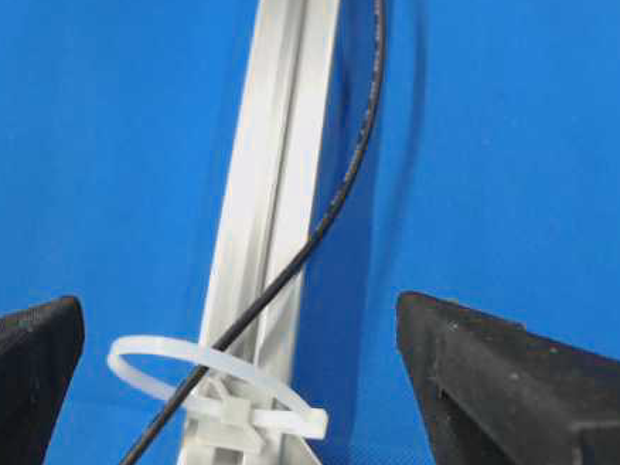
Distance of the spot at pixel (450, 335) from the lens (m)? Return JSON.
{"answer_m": 0.127}
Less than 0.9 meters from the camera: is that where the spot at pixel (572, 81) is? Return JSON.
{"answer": true}
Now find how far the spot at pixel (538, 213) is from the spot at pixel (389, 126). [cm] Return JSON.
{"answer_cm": 6.3}
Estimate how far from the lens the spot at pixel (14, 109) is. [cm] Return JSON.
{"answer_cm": 33.9}
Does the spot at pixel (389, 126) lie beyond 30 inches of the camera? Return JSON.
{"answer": false}
